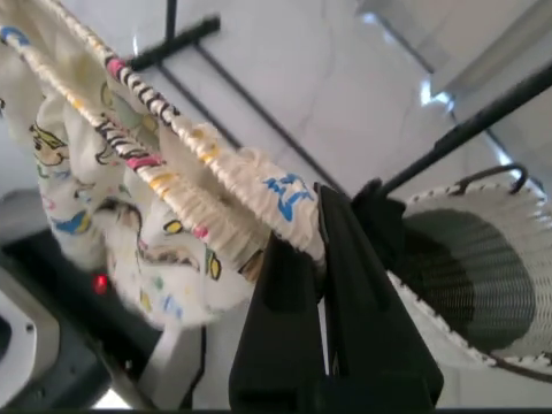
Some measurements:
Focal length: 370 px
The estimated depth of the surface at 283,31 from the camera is 50.0 in.
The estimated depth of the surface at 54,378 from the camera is 15.1 in.
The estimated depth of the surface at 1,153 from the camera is 33.7 in.
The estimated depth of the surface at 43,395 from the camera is 14.9 in.
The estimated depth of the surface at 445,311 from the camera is 38.7 in.
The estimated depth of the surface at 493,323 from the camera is 34.1 in.
